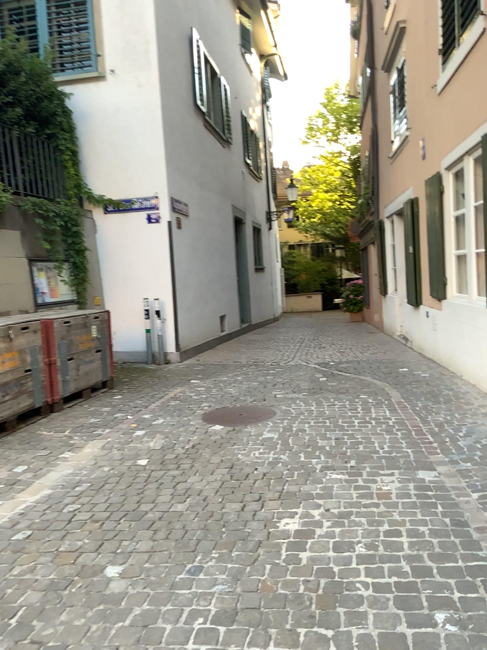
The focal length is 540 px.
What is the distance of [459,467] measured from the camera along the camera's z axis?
314 centimetres

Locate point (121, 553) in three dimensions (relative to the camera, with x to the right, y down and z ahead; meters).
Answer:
(-0.56, 1.09, 2.49)

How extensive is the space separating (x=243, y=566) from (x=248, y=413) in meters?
2.53

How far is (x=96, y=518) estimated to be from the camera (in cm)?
291

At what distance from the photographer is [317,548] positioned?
2359 millimetres

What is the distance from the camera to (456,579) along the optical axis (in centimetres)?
205

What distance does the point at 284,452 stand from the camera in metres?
3.72

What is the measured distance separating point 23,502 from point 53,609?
1.24m

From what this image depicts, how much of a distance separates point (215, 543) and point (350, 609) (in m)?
0.77

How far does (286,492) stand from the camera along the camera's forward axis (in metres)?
3.01

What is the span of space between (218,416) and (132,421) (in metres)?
0.79

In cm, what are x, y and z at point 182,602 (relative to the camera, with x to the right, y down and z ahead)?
(-23, 109, 207)

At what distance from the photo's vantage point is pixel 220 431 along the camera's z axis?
4.37 m

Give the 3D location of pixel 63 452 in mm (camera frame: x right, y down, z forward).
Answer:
(-1363, 1020, 4109)

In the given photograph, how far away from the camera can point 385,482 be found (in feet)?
9.85

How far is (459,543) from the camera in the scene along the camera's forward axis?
7.56 feet
